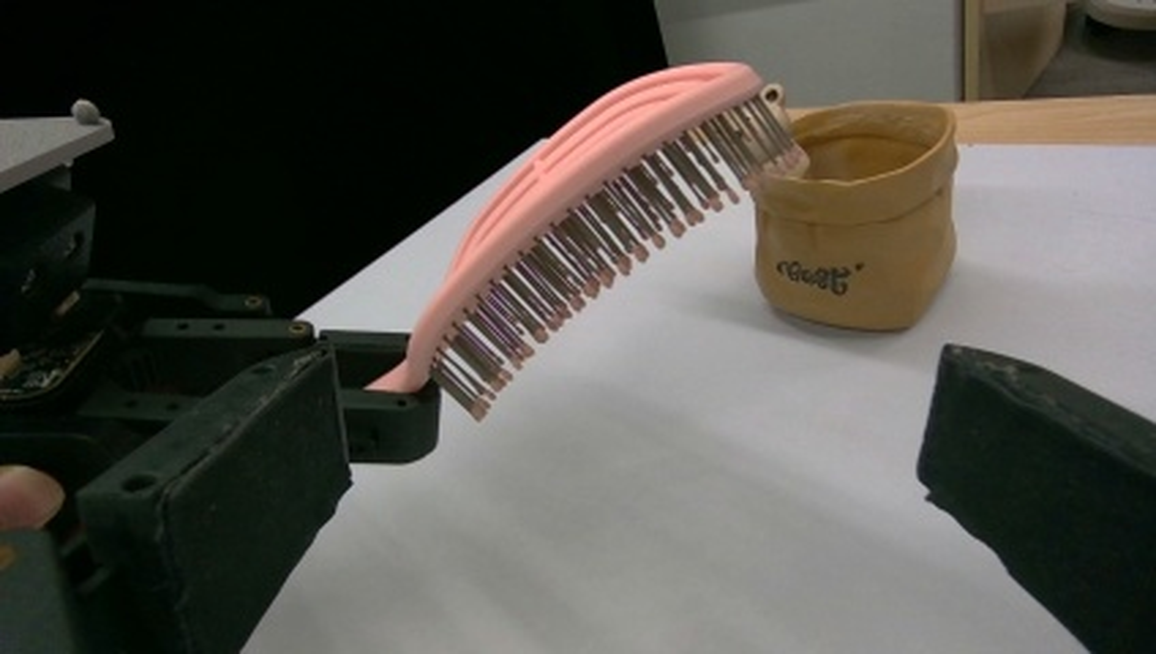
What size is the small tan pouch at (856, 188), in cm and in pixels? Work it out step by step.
Real size ~ 9.9 cm
Endpoints: (856, 104), (856, 328)
Size in pixels = 328 - 104 = 224 px
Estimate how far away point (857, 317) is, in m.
0.25
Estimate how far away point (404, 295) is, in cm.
45.9
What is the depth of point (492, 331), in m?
0.17
